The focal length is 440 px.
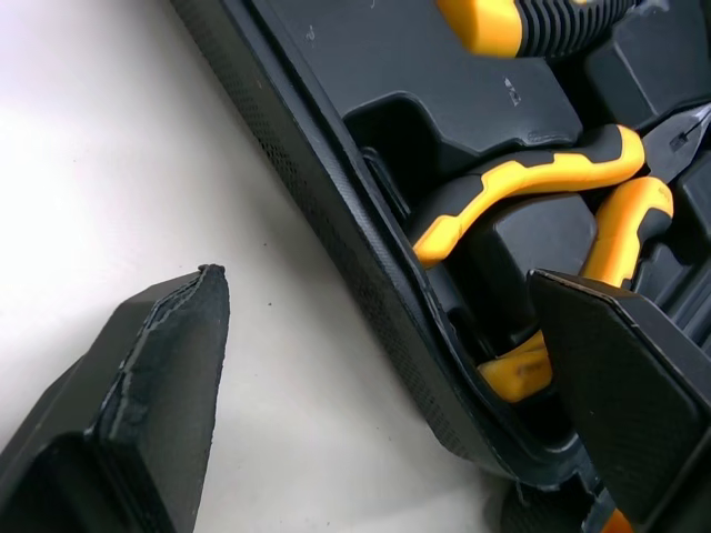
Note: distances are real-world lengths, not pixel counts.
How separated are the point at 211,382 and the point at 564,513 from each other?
0.089 m

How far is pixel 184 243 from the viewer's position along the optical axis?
0.101m

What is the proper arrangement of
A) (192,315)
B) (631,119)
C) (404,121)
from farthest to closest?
(631,119)
(404,121)
(192,315)

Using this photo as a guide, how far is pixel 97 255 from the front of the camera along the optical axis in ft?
0.308

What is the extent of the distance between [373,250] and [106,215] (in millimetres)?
61

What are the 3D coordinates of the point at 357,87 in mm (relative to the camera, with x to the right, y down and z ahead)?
(0, -38, 93)

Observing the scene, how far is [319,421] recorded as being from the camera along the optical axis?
4.15 inches

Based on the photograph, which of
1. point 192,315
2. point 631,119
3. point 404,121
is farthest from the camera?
point 631,119

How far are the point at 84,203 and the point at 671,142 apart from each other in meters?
0.174

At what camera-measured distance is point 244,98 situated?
0.102 m

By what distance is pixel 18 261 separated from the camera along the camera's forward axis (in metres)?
0.088

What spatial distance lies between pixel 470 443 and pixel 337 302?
1.80 inches

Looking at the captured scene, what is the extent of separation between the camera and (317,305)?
0.110 meters

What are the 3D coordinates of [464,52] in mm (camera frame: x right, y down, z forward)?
(29, -56, 113)

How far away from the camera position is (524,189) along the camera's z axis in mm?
111

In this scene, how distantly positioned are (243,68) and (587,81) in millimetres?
117

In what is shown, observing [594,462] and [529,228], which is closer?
[594,462]

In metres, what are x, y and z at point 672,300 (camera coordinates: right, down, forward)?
(0.094, 0.010, 0.128)

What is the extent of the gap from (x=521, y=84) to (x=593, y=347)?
7.9 cm

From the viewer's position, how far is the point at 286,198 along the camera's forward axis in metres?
0.112

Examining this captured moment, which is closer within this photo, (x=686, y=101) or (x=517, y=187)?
(x=517, y=187)

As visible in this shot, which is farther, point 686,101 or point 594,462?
point 686,101

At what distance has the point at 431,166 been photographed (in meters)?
0.105
